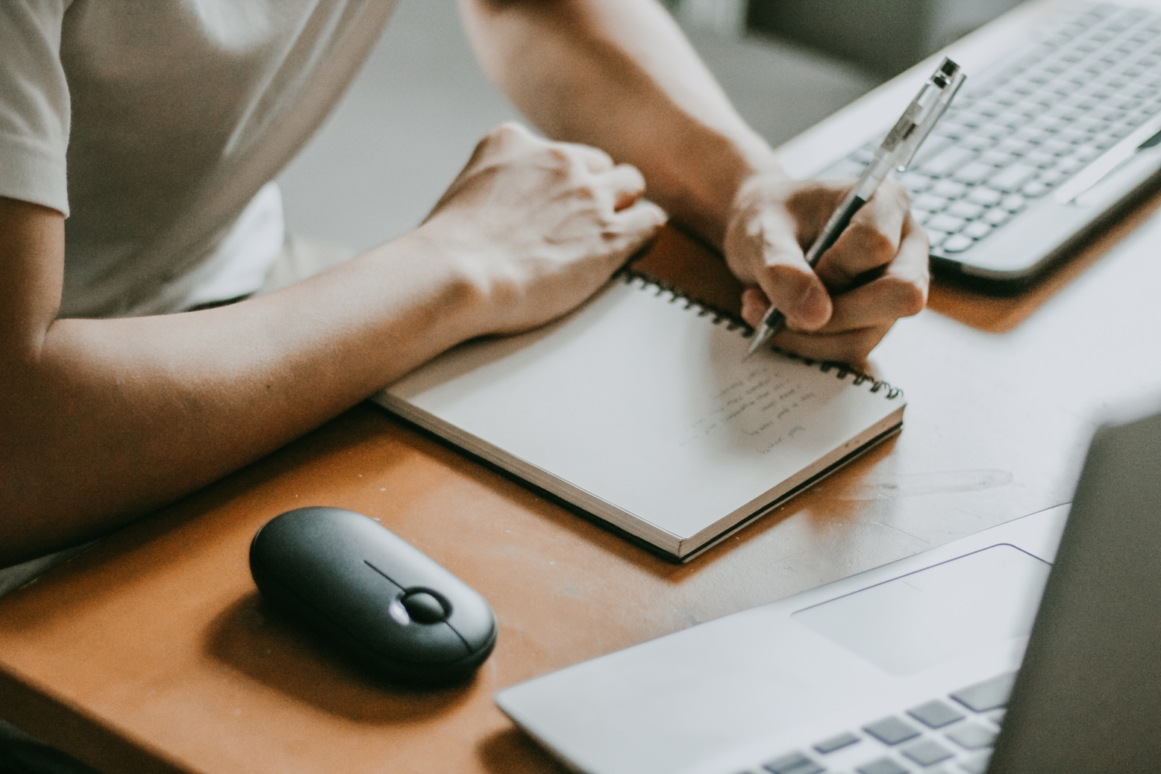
1. Please tell me how long the spiral notebook located at <648, 415> is. A rough figure will do.
0.20 metres
2. What would the wireless mouse located at <373, 595> measure tip to tip? A rough figure will do.
0.09 metres
3. Estimate depth: the spiral binding coil located at <749, 331>. A rough figure will do.
0.65 metres
4. What's the physical length of the pen clip located at <925, 112>? A rough figure will do.
0.05 metres
5. If I drew a straight line from the wireless mouse located at <373, 595> to the spiral binding coil located at <749, 331>, how long would it be? A rough figure will do.
0.22 metres
6. camera to the wireless mouse located at <373, 595> distance pls
A rough figure will do.
0.50 metres
7. how long is the thing, the black pen located at <877, 173>
A rough figure will do.
0.15 metres
